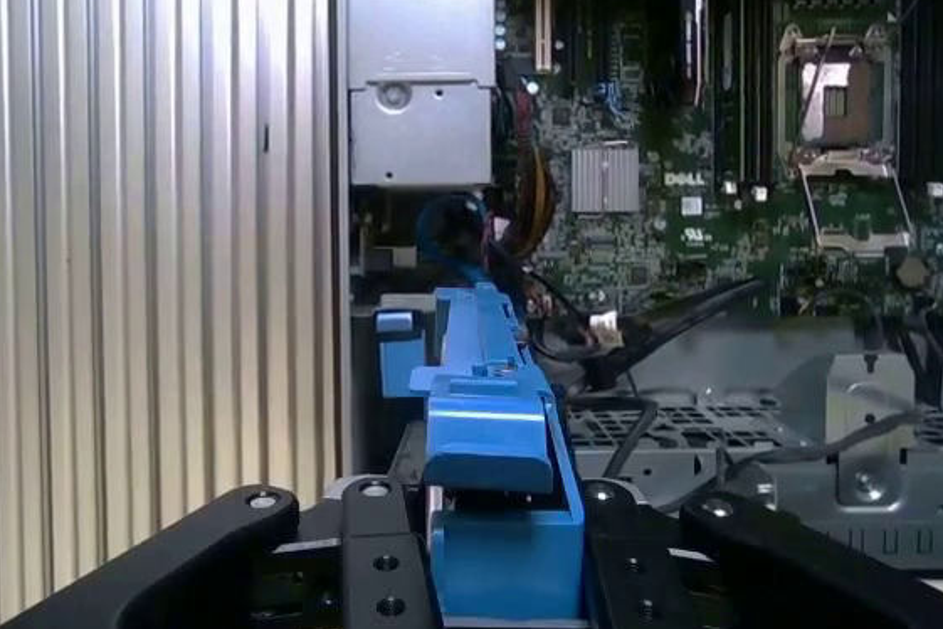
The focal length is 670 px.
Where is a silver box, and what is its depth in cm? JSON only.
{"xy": [417, 46], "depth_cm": 29.3}
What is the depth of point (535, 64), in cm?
42.4
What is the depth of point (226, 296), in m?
0.465
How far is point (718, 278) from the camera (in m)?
0.442
